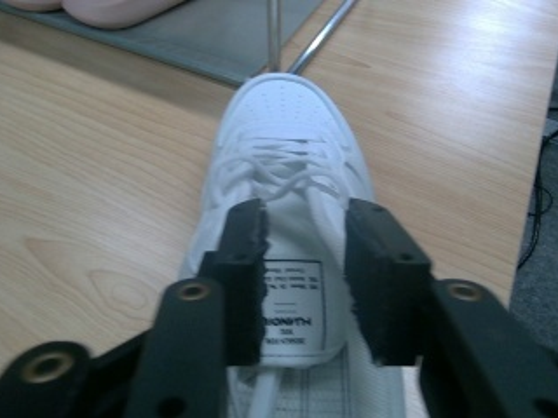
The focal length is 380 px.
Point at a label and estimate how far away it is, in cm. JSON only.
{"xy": [295, 296], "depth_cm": 16.6}
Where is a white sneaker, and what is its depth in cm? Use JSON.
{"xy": [288, 159], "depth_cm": 18.1}
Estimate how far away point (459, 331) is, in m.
0.060
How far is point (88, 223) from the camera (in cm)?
26.3
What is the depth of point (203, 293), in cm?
7.1
